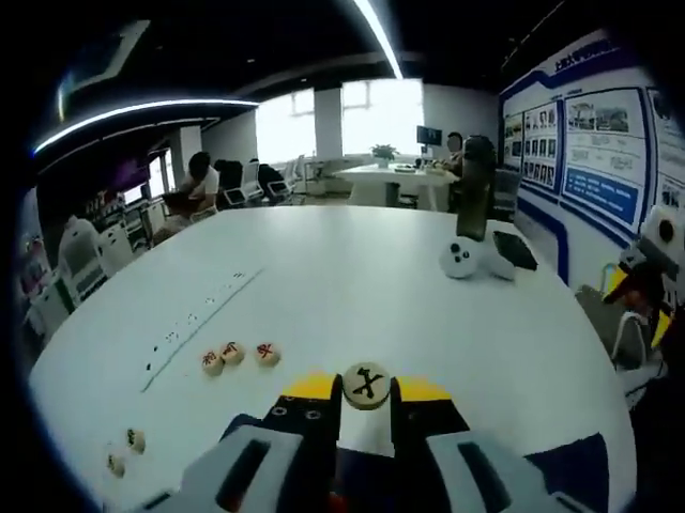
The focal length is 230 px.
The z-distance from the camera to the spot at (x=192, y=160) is 137.7 cm.
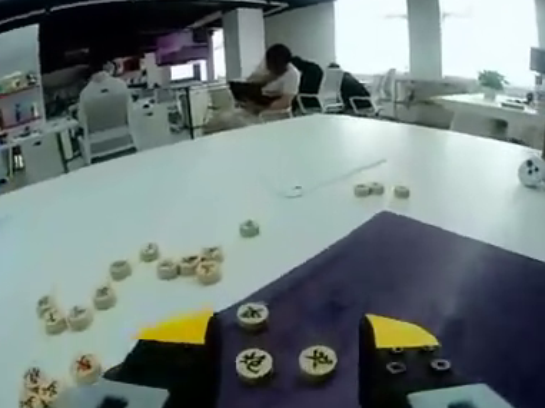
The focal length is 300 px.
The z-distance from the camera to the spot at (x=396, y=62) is 443.1 cm.
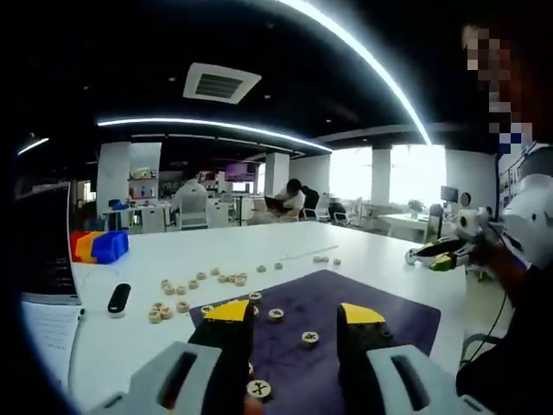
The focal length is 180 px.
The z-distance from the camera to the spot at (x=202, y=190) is 251.9 cm.
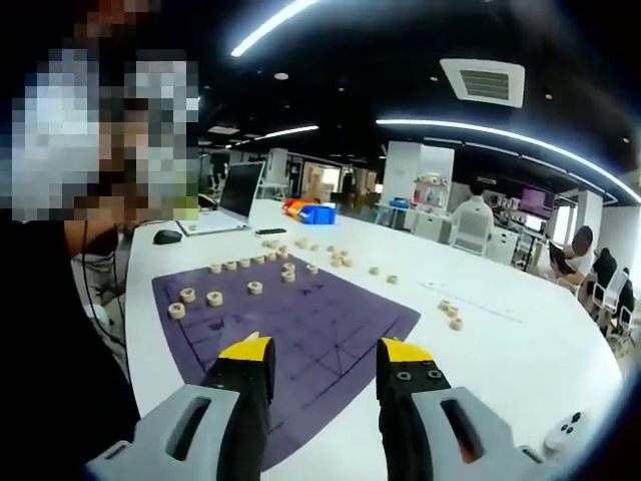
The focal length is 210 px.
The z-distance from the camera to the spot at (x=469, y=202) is 220.7 cm.
